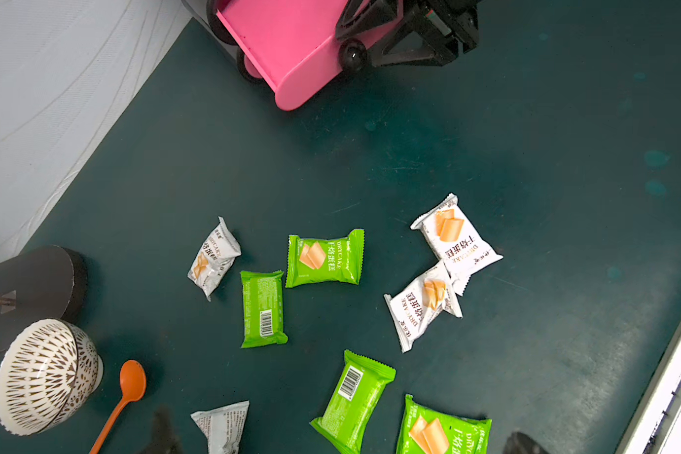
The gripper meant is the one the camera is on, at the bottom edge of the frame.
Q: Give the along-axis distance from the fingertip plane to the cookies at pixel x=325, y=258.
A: approx. 24.5 centimetres
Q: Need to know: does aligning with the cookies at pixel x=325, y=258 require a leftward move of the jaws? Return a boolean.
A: true
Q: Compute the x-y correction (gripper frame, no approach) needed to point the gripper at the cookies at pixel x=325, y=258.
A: left 1.9 centimetres, down 6.3 centimetres
